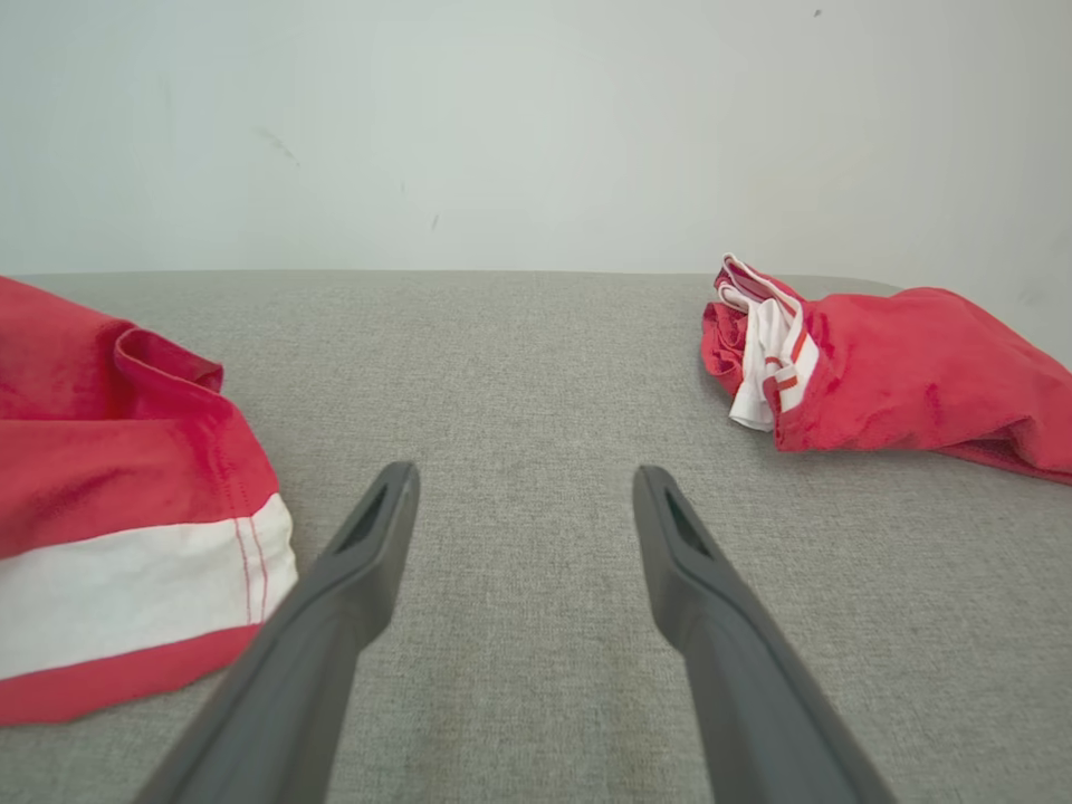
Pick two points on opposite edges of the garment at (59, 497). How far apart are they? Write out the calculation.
True size ≈ 14.1 cm
Edge pixels: (59, 297), (59, 721)
Apparent size = 721 - 297 = 424 px
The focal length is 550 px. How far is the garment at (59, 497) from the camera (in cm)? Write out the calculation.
Depth = focal length · true size / apparent size = 550 · 14.1 / 424 = 18.3 cm
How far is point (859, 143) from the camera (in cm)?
57.4
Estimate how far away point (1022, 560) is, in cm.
21.5
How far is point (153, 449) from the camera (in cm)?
19.1
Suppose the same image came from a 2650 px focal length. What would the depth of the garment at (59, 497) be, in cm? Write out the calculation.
Depth = focal length · true size / apparent size = 2650 · 14.1 / 424 = 88.1 cm
